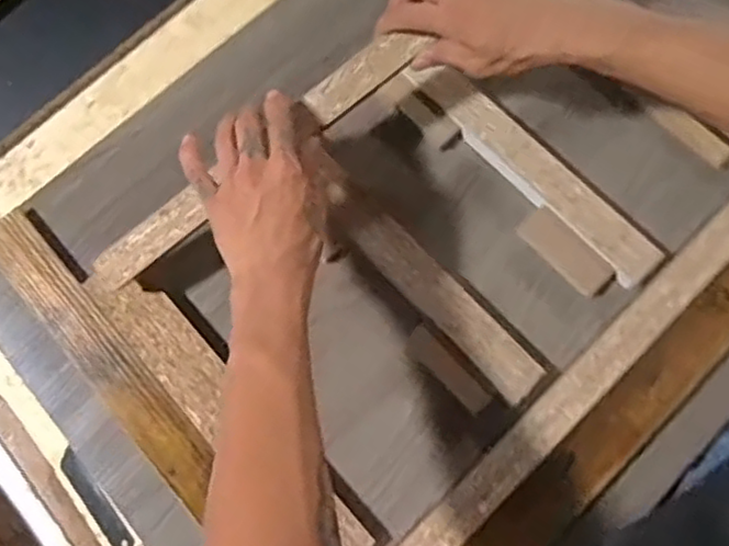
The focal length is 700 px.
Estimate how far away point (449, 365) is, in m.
0.582
